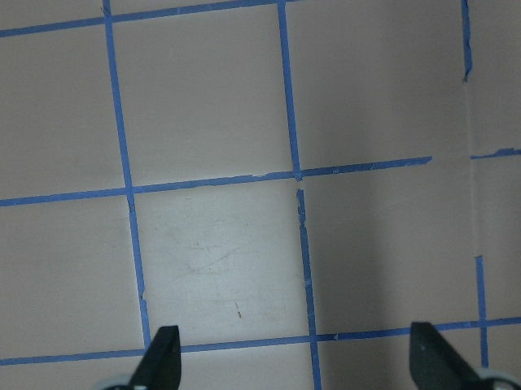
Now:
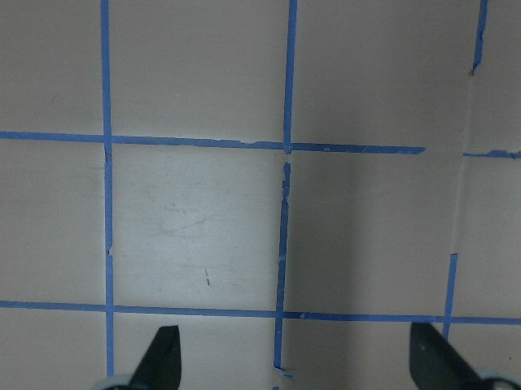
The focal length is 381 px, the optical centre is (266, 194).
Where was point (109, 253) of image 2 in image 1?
[142, 297]
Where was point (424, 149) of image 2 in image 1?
[431, 157]
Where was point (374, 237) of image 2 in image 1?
[395, 250]
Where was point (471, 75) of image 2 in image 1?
[465, 81]
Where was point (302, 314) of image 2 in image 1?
[335, 335]
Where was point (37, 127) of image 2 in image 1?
[64, 189]
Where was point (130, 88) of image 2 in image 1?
[145, 141]
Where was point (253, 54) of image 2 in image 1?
[254, 93]
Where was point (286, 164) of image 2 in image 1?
[299, 191]
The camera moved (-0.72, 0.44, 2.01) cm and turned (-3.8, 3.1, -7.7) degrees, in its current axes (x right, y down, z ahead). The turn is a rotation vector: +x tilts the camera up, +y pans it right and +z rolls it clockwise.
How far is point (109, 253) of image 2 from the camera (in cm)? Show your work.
Same point in image 1: (142, 297)
Lens distortion: small
Without the rotation = (142, 297) rotated by (3.8, -3.1, 7.7) degrees = (110, 253)
Shift in x = 110 - 109 = 1 px, too small to triangulate
Depth ~ 52.1 cm
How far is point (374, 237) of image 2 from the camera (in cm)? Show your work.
Same point in image 1: (395, 250)
Lens distortion: small
Without the rotation = (395, 250) rotated by (3.8, -3.1, 7.7) degrees = (365, 239)
Shift in x = 365 - 374 = -9 px, too small to triangulate
Depth ~ 52.4 cm
